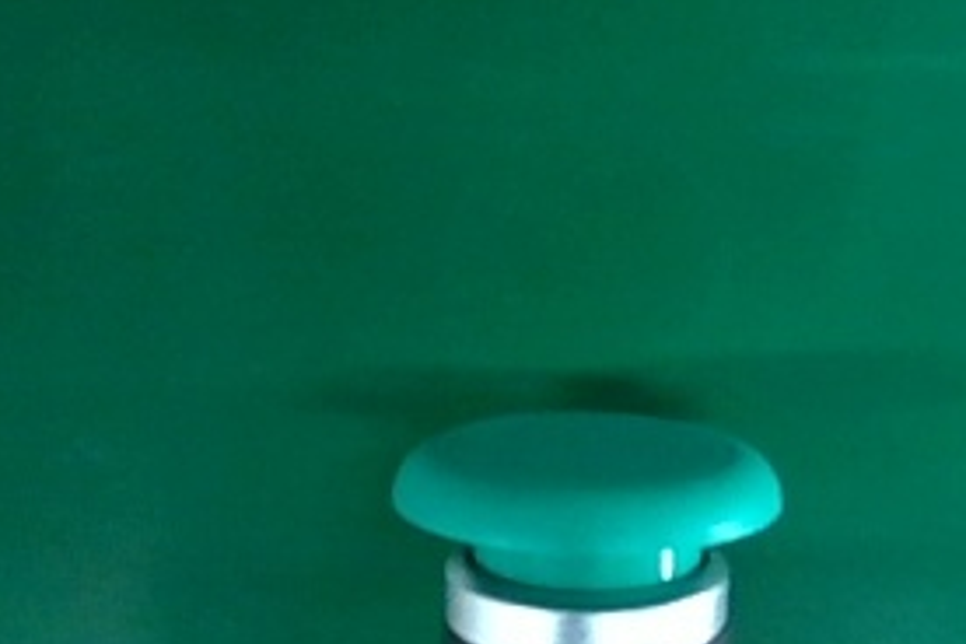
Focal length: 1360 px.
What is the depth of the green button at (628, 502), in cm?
13.9
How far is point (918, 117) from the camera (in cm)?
14.3
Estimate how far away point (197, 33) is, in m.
0.135
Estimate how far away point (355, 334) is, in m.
0.153
